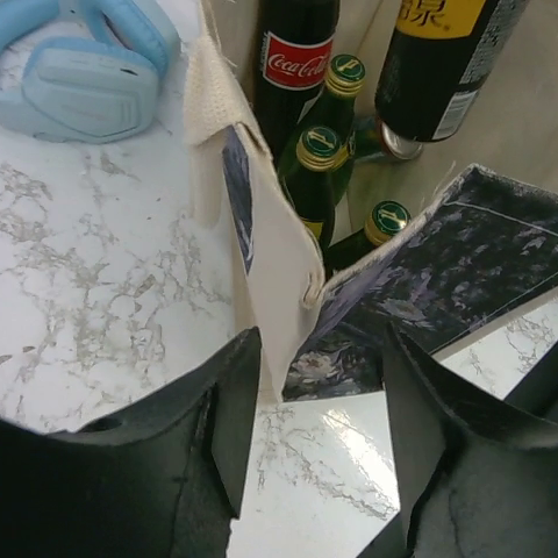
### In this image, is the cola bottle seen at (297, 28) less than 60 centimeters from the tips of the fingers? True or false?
True

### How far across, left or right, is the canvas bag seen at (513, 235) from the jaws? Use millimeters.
82 millimeters right

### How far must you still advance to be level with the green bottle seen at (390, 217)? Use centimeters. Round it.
14 centimeters

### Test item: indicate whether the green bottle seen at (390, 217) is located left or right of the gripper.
Right

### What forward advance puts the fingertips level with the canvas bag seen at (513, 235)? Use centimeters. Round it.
6 centimeters

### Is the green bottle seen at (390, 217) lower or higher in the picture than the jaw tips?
Higher

